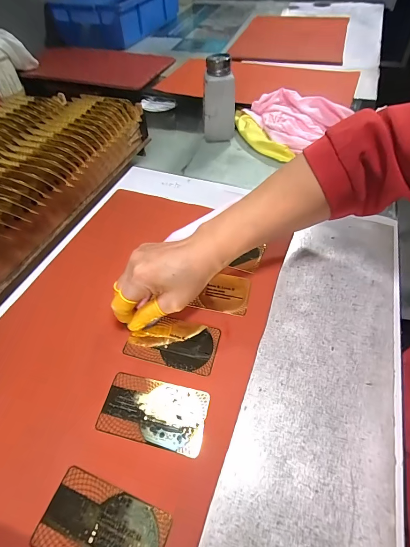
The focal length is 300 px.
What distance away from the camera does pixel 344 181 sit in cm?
27.5

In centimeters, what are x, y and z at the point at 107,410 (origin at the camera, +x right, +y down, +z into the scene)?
(-8.2, 11.5, 25.6)

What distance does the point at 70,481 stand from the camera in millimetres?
226

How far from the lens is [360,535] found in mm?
212

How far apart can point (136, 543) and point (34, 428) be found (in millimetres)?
120

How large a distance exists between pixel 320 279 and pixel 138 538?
0.927 ft

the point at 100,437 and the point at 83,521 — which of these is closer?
the point at 83,521

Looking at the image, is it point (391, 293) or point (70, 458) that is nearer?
point (70, 458)

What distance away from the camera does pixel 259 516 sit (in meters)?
0.22

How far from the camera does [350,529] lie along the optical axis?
214 mm

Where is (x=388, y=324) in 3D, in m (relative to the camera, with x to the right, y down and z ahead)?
(0.183, 0.050, 0.311)

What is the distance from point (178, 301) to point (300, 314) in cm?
13.2

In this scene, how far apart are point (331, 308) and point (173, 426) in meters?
0.20

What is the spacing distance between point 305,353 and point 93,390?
19.7cm

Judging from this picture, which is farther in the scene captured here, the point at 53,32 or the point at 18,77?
the point at 53,32

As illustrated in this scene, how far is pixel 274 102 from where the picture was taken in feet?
1.85

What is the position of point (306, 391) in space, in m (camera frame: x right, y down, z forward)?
(0.089, 0.103, 0.272)

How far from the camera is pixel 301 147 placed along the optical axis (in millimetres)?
499

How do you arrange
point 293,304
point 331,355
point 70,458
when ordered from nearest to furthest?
point 70,458
point 331,355
point 293,304

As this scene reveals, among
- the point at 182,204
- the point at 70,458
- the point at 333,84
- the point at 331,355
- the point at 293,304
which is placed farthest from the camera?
the point at 333,84

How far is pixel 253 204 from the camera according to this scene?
11.41 inches

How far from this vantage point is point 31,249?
1.169 feet

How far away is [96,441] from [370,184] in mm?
327
